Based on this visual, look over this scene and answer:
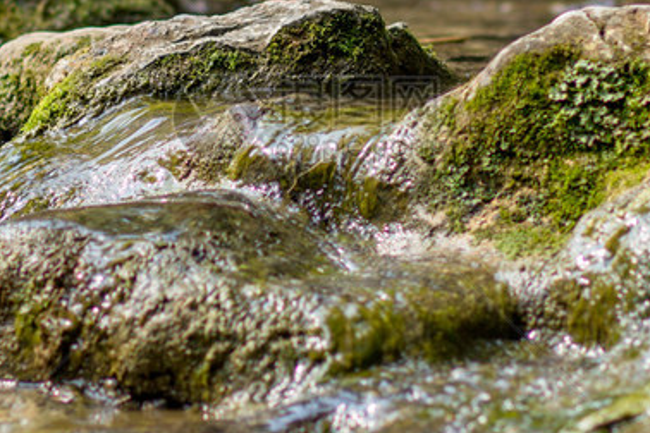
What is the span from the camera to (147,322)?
3741 millimetres

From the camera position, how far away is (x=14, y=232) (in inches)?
160

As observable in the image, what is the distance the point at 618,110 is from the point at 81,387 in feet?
6.71

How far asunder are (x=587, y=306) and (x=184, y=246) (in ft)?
4.11

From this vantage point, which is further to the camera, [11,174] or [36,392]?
[11,174]

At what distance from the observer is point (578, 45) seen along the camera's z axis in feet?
14.5

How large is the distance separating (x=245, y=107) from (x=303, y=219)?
2.30ft

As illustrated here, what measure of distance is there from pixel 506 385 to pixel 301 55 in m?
2.13

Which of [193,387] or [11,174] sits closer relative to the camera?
[193,387]

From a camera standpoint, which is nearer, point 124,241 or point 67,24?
point 124,241

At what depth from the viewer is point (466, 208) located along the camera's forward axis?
14.3 feet

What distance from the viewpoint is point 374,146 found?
4.58m

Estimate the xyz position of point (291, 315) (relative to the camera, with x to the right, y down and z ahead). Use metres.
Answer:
(-0.10, 0.29, 3.67)

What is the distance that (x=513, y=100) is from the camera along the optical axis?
14.4 ft

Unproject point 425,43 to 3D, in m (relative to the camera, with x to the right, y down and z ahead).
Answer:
(0.55, -0.95, 6.78)

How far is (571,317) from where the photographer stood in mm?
3795

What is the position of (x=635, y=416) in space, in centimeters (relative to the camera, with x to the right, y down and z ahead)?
(78, 50, 318)

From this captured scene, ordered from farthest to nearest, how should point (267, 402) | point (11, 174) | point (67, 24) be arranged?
point (67, 24), point (11, 174), point (267, 402)

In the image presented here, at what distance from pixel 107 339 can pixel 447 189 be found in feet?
4.38

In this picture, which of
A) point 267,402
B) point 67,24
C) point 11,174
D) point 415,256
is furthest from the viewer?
point 67,24

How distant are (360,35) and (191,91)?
765 mm

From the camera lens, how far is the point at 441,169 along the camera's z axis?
4425 mm

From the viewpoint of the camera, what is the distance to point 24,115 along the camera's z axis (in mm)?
5769
